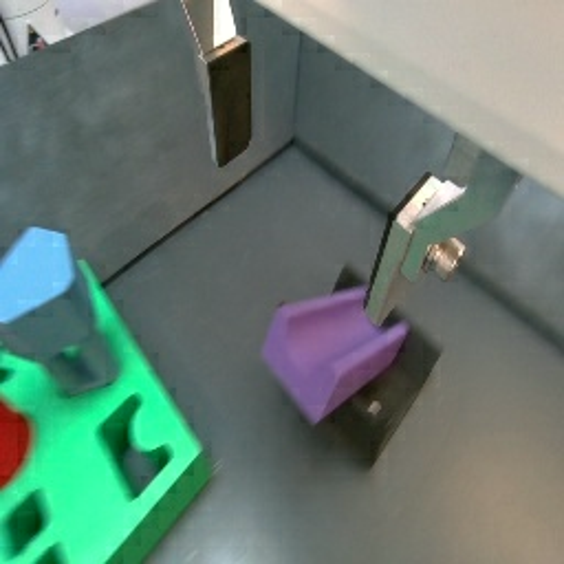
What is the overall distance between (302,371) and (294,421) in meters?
0.111

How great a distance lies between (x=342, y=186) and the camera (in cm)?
50.8

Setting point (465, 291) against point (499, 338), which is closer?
point (499, 338)

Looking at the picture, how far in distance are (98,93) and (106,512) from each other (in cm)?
35.6

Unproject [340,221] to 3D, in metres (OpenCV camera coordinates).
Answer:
(0.089, -0.065, 0.472)

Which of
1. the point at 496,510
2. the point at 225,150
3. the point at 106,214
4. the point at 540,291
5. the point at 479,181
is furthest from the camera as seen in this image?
the point at 106,214

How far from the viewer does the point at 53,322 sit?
240mm

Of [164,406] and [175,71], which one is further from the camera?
[175,71]

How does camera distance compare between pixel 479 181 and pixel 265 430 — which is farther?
pixel 265 430

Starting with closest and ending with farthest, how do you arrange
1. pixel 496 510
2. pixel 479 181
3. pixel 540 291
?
pixel 479 181 < pixel 496 510 < pixel 540 291

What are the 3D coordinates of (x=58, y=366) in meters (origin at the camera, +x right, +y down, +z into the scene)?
(-0.176, 0.050, 0.278)

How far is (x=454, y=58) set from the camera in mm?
61

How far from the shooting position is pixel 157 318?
405mm

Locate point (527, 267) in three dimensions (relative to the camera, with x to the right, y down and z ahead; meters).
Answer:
(0.282, -0.014, 0.381)

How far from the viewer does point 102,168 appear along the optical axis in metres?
0.422

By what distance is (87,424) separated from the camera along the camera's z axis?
293 mm

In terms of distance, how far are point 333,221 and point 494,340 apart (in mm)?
218

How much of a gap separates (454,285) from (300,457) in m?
0.244

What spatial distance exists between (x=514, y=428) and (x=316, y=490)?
196 millimetres

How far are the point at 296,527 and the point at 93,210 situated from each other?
0.351 metres

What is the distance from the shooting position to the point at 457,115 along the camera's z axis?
0.065 meters

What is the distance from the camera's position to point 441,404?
0.341 metres

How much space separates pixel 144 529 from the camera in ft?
0.867
